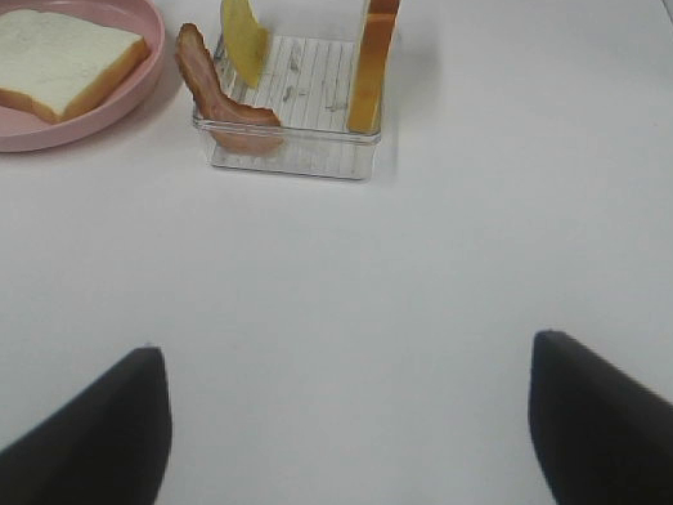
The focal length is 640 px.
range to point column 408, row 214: 17.7 inches
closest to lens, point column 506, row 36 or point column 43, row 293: point column 43, row 293
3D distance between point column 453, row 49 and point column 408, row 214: 7.9 inches
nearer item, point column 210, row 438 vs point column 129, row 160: point column 210, row 438
